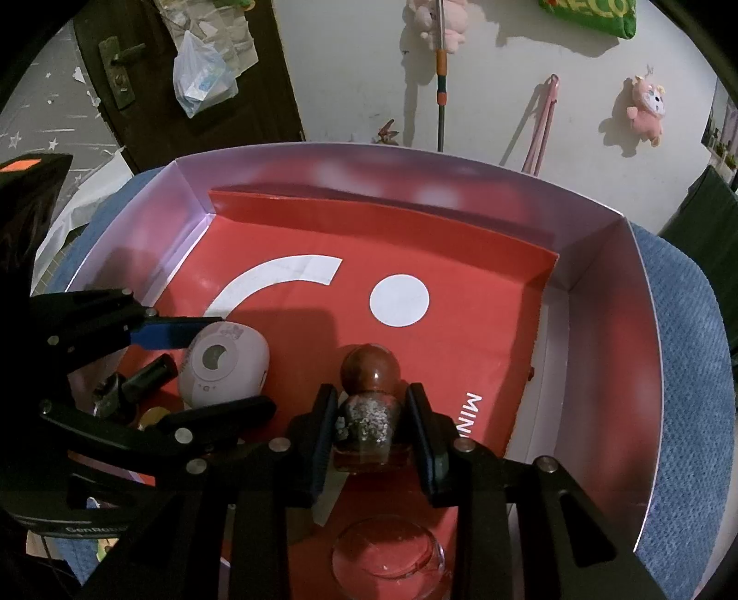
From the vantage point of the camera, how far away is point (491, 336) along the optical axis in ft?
0.439

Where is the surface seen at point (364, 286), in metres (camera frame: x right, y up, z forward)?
(-0.003, 0.019, 0.160)

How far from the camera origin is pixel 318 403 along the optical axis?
0.315ft

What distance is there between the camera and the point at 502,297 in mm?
141

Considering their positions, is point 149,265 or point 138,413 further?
point 149,265

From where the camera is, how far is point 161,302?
18.0 cm

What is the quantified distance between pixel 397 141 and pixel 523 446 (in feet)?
4.154

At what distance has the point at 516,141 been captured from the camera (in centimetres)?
82.0

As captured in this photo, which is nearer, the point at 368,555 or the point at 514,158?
the point at 368,555

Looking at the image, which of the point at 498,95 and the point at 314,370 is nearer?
the point at 314,370

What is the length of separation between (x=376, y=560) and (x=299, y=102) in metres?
1.490

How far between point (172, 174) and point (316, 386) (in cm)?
21.1

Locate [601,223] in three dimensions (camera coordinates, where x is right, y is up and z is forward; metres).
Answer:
(0.111, 0.046, 0.096)

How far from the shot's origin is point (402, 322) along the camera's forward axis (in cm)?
14.6

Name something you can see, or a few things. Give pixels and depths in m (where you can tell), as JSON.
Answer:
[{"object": "brown ball cap", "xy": [371, 370], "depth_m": 0.112}, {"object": "clear glass dome", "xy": [390, 563]}, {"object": "box floor", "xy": [461, 333], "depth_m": 0.137}, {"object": "box walls", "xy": [600, 277], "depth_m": 0.103}]

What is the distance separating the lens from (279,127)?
1006 mm

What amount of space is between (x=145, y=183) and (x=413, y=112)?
100.2 cm

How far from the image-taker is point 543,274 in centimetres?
13.1
